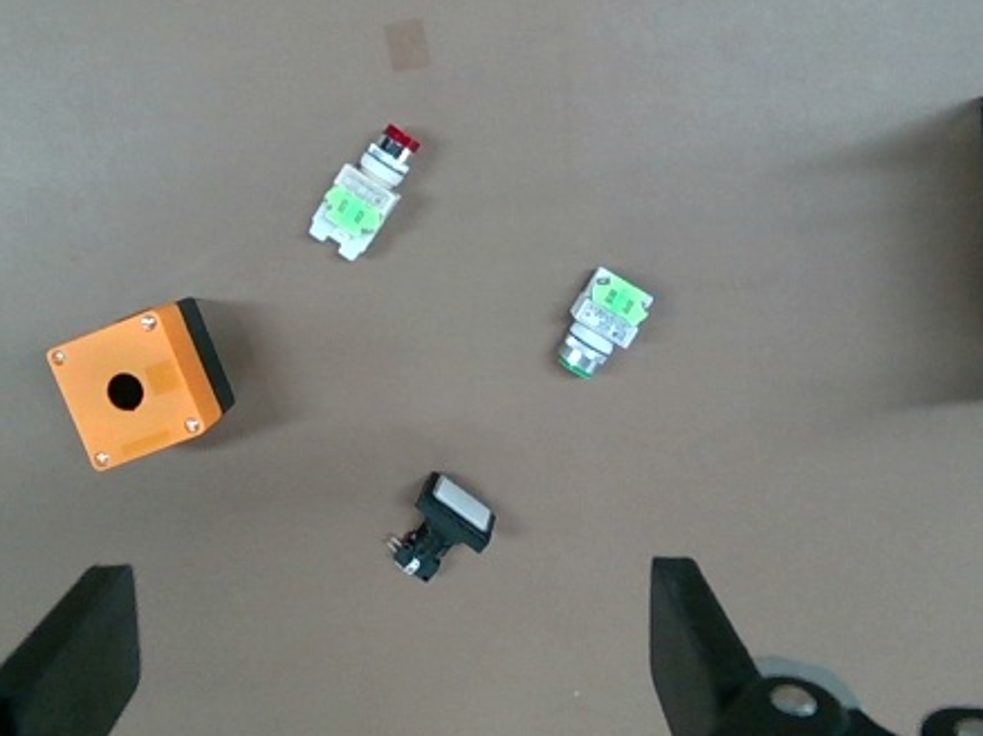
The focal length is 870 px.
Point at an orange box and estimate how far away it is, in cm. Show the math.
Pixel: (144, 387)
Edges: (69, 412), (216, 356)
Size in the image = √((216 − 69)² + (412 − 356)²) = 157 px
Real size ≈ 8.8 cm
Depth = focal length × real size / size in the image = 870 × 8.8 / 157 = 48.8 cm
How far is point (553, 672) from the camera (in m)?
0.567
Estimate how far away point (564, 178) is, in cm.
53.8
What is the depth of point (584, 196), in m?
0.538
